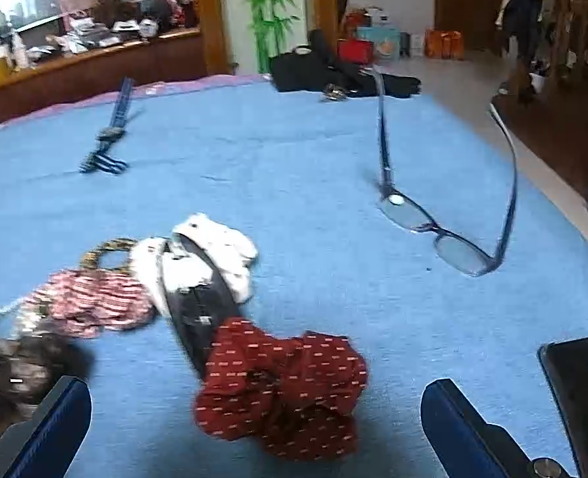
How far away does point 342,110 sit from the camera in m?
0.579

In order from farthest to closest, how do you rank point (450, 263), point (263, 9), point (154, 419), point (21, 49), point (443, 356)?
1. point (263, 9)
2. point (21, 49)
3. point (450, 263)
4. point (443, 356)
5. point (154, 419)

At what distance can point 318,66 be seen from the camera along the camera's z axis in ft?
2.120

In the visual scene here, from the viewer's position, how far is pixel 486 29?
3892 mm

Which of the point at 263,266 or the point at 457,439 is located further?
the point at 263,266

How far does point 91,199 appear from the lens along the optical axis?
41.3 centimetres

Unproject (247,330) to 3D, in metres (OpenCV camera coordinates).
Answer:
(-0.025, 0.049, 0.212)

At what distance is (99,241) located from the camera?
0.351 metres

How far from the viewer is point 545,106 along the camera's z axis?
241.4cm

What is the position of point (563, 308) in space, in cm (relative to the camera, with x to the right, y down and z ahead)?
(21.8, 5.1, 26.8)

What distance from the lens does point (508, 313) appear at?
0.269 m

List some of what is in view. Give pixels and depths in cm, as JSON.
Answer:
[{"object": "red dotted scrunchie", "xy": [284, 396], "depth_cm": 18.9}, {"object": "striped blue strap", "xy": [109, 139], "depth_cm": 53.0}]

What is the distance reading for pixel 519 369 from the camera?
0.759ft

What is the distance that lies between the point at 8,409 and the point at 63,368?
0.046 metres

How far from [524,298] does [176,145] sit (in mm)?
439

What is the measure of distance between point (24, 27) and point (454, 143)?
1077 mm

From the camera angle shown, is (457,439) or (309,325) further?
(309,325)

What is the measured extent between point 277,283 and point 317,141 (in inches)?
9.89
